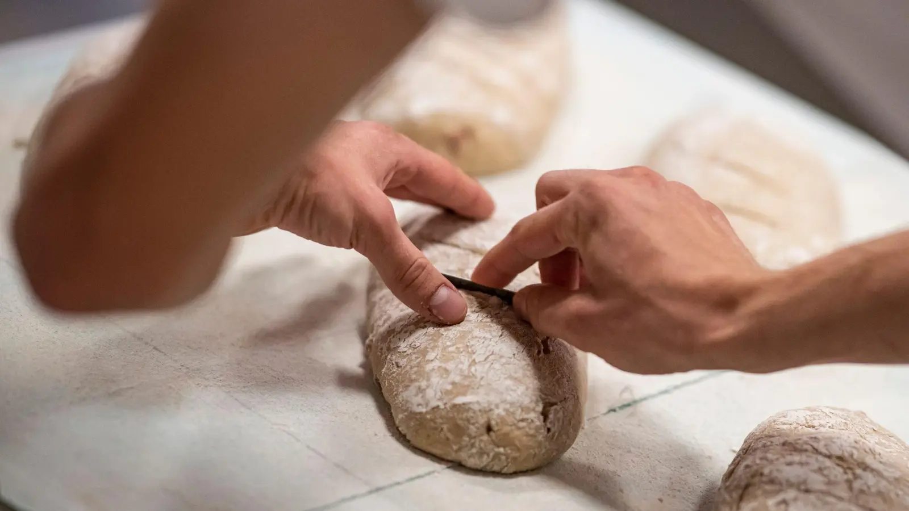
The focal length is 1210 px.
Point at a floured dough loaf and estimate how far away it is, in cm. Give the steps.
Pixel: (475, 367)
Endpoints: (412, 231), (539, 465)
Size in the image = sqrt((539 - 412)^2 + (465 - 231)^2) = 266 px
Physical size ≈ 15.7 cm
Distance = focal length * physical size / size in the image = 1210 * 15.7 / 266 = 71.4 cm
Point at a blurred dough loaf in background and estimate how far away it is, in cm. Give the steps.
Pixel: (755, 184)
Endpoints: (674, 125), (839, 242)
Size in the image = sqrt((839 - 674)^2 + (242 - 125)^2) = 202 px
Physical size ≈ 16.8 cm
Distance = focal length * physical size / size in the image = 1210 * 16.8 / 202 = 100.6 cm
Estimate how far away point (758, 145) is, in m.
1.038
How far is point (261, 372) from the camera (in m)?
0.749
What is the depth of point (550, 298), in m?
0.707
